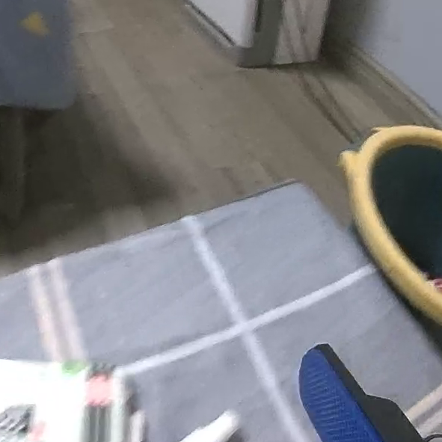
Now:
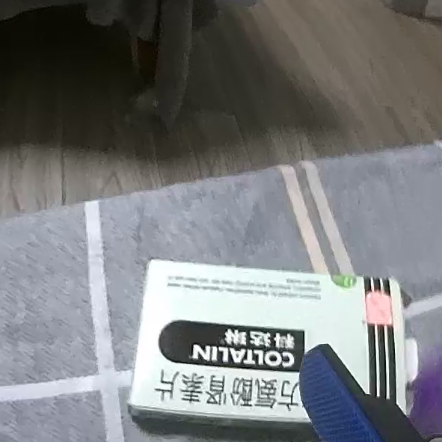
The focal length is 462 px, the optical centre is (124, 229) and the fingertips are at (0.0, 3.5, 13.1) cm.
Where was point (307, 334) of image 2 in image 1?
[38, 407]
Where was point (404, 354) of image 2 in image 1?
[125, 427]
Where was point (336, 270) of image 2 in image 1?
[67, 349]
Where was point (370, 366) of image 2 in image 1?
[89, 441]
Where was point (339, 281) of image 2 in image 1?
[67, 368]
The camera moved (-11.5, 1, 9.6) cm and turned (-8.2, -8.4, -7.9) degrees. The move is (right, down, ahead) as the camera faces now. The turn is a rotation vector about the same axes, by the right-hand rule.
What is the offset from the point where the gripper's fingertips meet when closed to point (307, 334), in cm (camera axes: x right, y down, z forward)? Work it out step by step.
In image 1: (38, 407)
Lens distortion: too large to triangulate
Estimated depth: about 19.0 cm
Right of the camera: about 8.2 cm
Down from the camera: about 4.7 cm
Offset = (right, down, depth) - fingertips = (8.2, 4.7, 19.0) - (0.0, 3.5, 13.1) = (8.2, 1.2, 5.9) cm
Between the fingers? no
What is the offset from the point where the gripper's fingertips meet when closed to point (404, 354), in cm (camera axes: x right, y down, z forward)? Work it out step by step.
In image 1: (125, 427)
Lens distortion: too large to triangulate
Estimated depth: about 18.1 cm
Right of the camera: about 13.1 cm
Down from the camera: about 5.9 cm
Offset = (right, down, depth) - fingertips = (13.1, 5.9, 18.1) - (0.0, 3.5, 13.1) = (13.1, 2.4, 5.0) cm
Between the fingers? no
